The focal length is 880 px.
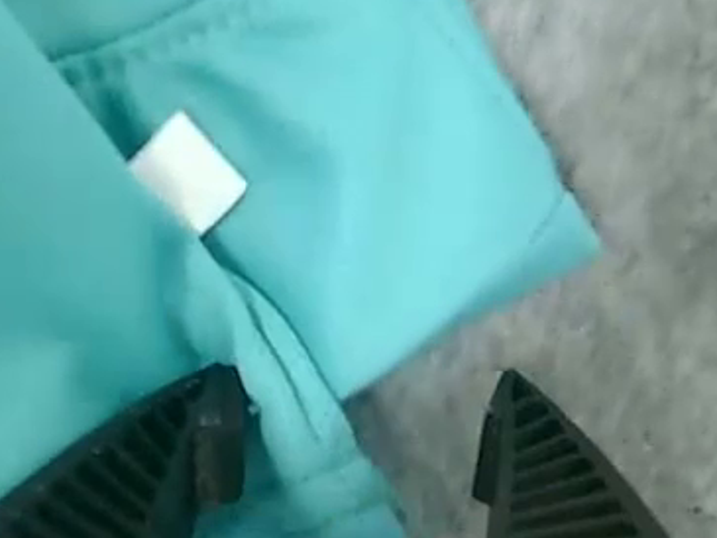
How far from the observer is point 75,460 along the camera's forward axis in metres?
0.101

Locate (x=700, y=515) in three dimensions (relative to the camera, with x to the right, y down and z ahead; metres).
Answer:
(0.052, 0.037, 0.140)

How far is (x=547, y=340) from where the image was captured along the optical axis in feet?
0.431

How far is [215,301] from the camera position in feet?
0.373

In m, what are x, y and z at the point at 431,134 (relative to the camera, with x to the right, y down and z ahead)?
(0.009, -0.017, 0.114)

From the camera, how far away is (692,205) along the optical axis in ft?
0.439

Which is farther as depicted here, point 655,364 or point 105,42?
point 655,364

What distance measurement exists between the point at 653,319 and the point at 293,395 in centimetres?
5.6

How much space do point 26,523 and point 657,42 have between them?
0.105 m

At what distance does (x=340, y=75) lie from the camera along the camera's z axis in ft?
0.364

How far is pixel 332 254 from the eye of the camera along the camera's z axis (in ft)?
0.370

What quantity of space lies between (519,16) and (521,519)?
6.8 cm

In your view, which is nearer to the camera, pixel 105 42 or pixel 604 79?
pixel 105 42

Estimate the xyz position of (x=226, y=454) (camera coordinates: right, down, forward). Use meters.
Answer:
(-0.017, 0.023, 0.111)

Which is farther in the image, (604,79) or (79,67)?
(604,79)

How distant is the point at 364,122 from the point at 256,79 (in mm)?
15

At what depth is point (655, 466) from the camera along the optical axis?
0.450 ft

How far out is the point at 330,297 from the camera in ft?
0.373

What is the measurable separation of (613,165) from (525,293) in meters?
0.022

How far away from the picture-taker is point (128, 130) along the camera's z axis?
111 millimetres

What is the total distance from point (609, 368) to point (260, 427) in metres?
0.053
